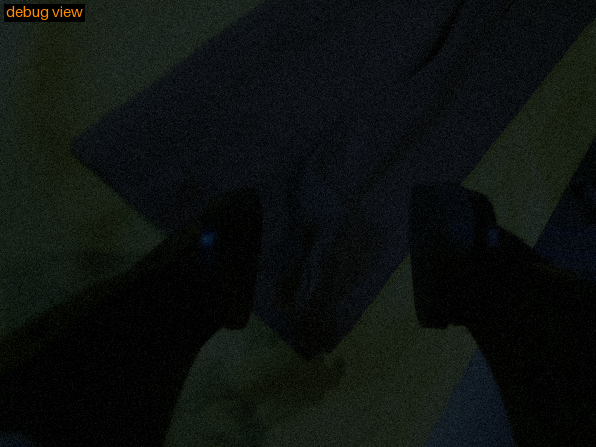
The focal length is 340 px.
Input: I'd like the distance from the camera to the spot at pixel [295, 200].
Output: Maybe 170 mm.
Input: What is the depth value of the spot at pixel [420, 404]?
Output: Close to 213 mm.
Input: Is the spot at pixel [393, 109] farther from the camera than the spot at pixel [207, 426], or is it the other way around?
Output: The farther one is the spot at pixel [393, 109].
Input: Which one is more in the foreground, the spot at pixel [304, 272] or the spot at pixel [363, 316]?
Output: The spot at pixel [304, 272] is closer.
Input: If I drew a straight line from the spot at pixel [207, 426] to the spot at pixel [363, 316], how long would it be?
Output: Roughly 96 mm.
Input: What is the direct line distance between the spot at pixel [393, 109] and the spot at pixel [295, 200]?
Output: The distance is about 87 mm.
